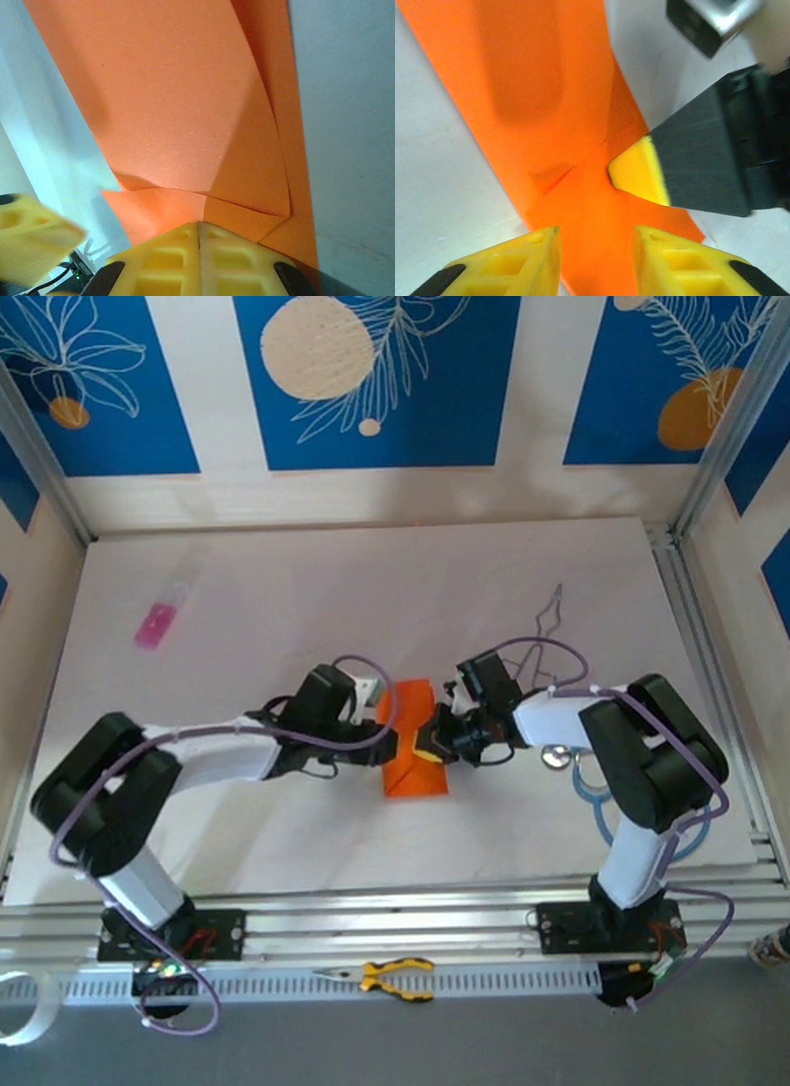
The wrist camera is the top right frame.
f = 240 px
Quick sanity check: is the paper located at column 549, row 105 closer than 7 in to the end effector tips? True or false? True
